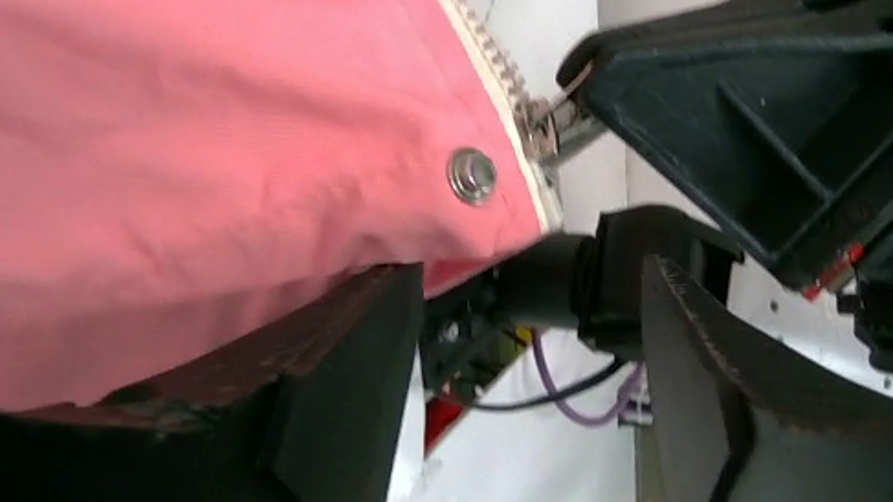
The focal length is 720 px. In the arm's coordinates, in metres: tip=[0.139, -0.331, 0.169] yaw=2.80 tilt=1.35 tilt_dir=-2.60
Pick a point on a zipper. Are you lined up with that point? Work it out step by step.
Zipper: pixel (549, 132)
Spot straight below the gripper: (17, 238)
Error right in the picture ≈ 0.000 m
Error up in the picture ≈ 0.029 m
Picture right, in the arm's axes = (cos(yaw), sin(yaw)) = (cos(2.80), sin(2.80)) = (-0.942, 0.335)
Picture up, in the arm's axes = (-sin(yaw), cos(yaw)) = (-0.335, -0.942)
Move = error right * picture right + error up * picture up = 0.000 * (-0.942, 0.335) + 0.029 * (-0.335, -0.942) = (-0.010, -0.027) m
Target = tip + move = (0.139, -0.331) + (-0.010, -0.027) = (0.129, -0.358) m
Distance to move = sqrt((-0.010)^2 + (-0.027)^2) = 0.029 m
Lined up (within 0.02 m)? 0.029 >= 0.02, so no
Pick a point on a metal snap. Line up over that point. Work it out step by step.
Metal snap: pixel (472, 173)
Spot straight below the gripper: (17, 238)
Error right in the picture ≈ -0.015 m, after correcting for the viewing angle (in raw pixels, the point is right of the landing spot)
Error up in the picture ≈ 0.020 m
Picture right, in the arm's axes = (cos(yaw), sin(yaw)) = (cos(2.80), sin(2.80)) = (-0.942, 0.335)
Picture up, in the arm's axes = (-sin(yaw), cos(yaw)) = (-0.335, -0.942)
Move = error right * picture right + error up * picture up = -0.015 * (-0.942, 0.335) + 0.020 * (-0.335, -0.942) = (0.007, -0.024) m
Target = tip + move = (0.139, -0.331) + (0.007, -0.024) = (0.146, -0.355) m
Distance to move = sqrt(0.007^2 + (-0.024)^2) = 0.025 m
Lined up before moving (within 0.02 m)? 0.025 >= 0.02, so no
